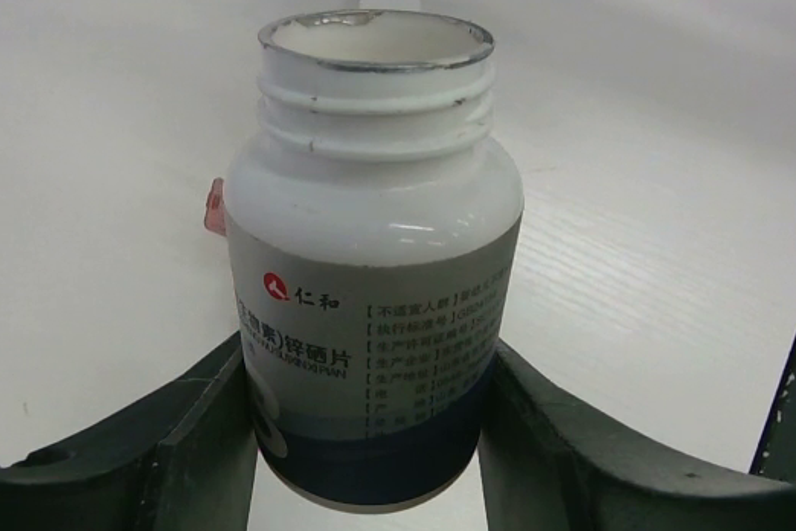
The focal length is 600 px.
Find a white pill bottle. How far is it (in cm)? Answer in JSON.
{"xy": [374, 199], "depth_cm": 8.0}
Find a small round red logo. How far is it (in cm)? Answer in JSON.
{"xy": [275, 286], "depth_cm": 8.7}
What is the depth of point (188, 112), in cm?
36.9
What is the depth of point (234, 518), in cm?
11.5
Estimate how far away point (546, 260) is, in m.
0.350
